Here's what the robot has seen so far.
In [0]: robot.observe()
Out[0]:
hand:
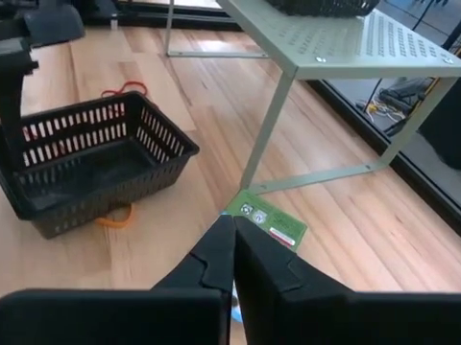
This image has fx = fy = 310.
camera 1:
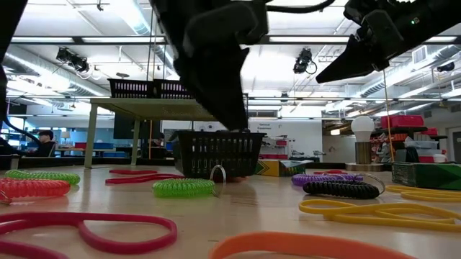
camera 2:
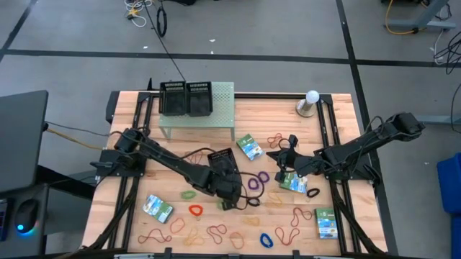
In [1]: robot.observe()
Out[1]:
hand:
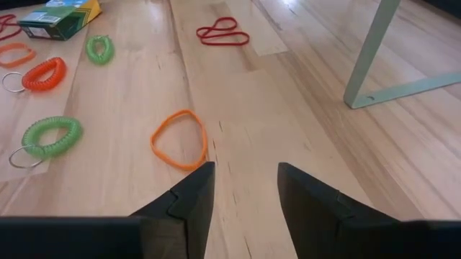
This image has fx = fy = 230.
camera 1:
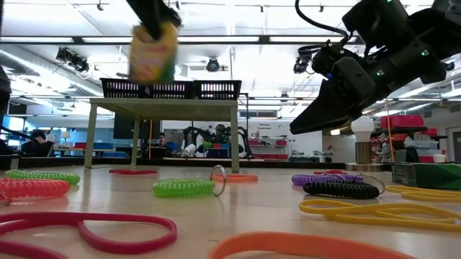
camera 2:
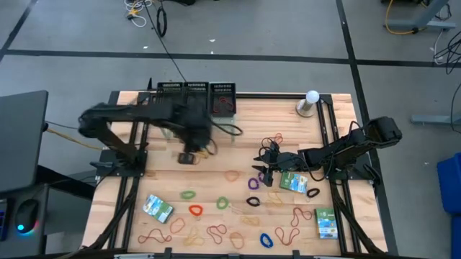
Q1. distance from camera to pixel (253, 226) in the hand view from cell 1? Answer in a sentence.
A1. From the lens, pixel (253, 226) in the hand view from cell 1 is about 0.165 m away.

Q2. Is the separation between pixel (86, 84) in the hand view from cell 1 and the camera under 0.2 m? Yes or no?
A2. No

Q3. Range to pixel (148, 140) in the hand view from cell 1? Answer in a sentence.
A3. Pixel (148, 140) in the hand view from cell 1 lies at roughly 0.220 m from the camera.

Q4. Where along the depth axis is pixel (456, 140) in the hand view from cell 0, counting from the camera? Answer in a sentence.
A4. From where the picture was taken, pixel (456, 140) in the hand view from cell 0 is about 2.143 m away.

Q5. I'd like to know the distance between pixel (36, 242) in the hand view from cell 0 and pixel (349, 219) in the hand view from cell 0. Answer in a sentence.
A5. A straight line from pixel (36, 242) in the hand view from cell 0 to pixel (349, 219) in the hand view from cell 0 would be 0.315 m long.

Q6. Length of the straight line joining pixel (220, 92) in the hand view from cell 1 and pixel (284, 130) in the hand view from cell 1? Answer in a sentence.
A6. A straight line from pixel (220, 92) in the hand view from cell 1 to pixel (284, 130) in the hand view from cell 1 would be 0.084 m long.

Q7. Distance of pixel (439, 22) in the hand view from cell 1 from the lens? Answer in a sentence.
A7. Pixel (439, 22) in the hand view from cell 1 lies at roughly 0.323 m from the camera.

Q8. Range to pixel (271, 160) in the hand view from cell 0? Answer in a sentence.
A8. Looking through the camera, pixel (271, 160) in the hand view from cell 0 is about 0.398 m away.

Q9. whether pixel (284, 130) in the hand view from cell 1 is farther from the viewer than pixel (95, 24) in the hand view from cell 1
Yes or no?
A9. No

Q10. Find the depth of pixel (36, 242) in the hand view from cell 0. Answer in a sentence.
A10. Pixel (36, 242) in the hand view from cell 0 lies at roughly 0.245 m from the camera.

